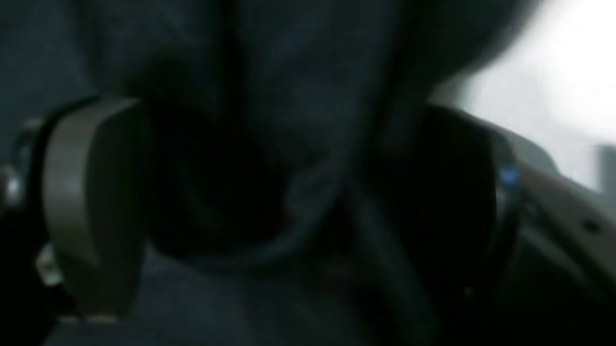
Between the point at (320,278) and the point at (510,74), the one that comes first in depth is the point at (510,74).
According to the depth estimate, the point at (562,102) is 10.2 centimetres from the camera.
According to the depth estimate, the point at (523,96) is 9.9 centimetres from the camera.
